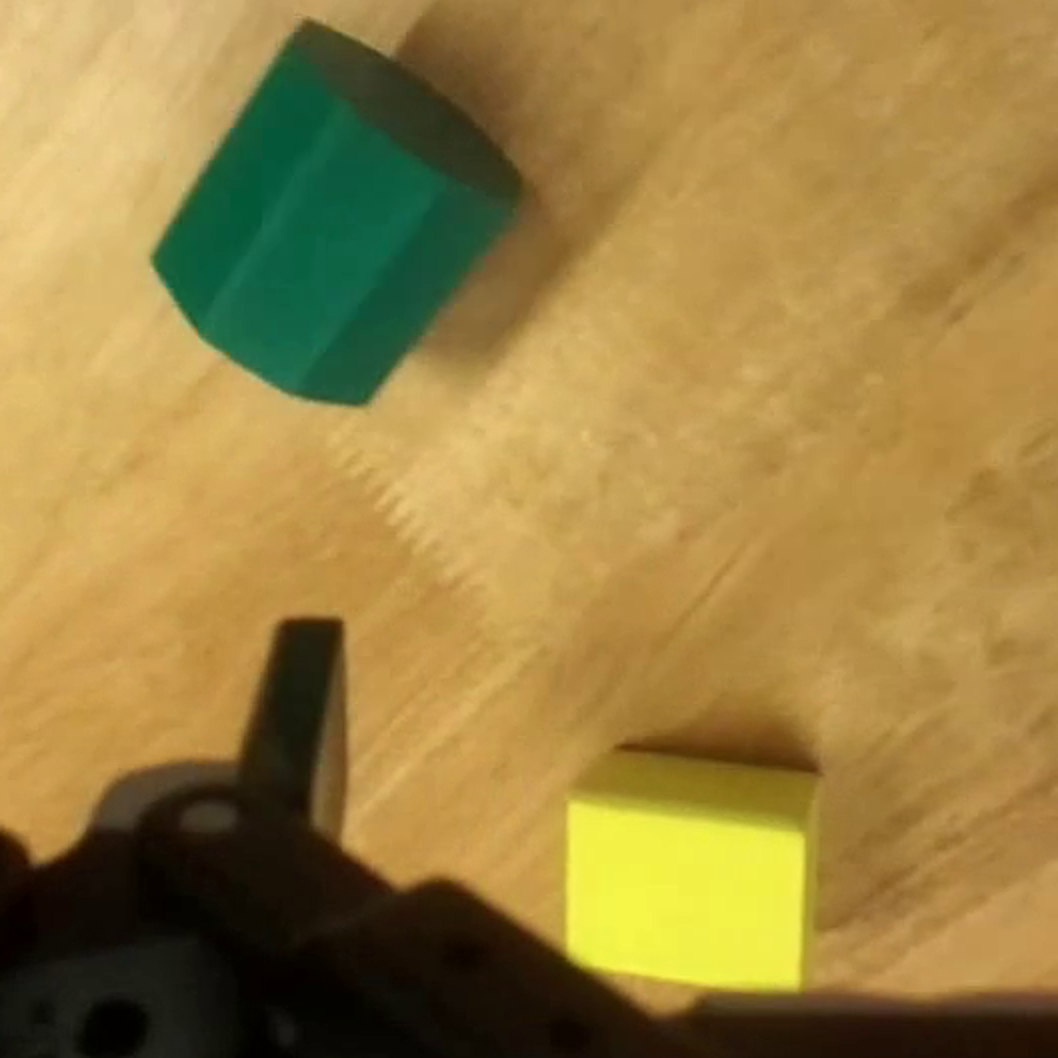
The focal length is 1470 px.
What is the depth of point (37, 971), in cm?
10.6
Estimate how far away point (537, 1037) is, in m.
0.084
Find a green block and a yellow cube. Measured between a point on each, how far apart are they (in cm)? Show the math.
Green block: at (337, 217), depth ≈ 18.3 cm
Yellow cube: at (689, 877), depth ≈ 20.8 cm
Difference across the image ≈ 10.1 cm
Depth difference = 20.8 - 18.3 = 2.5 cm
Distance = √(difference across the image² + depth difference²) = √(10.1² + 2.5²) = 10.4 cm
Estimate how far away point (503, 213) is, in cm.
19.1
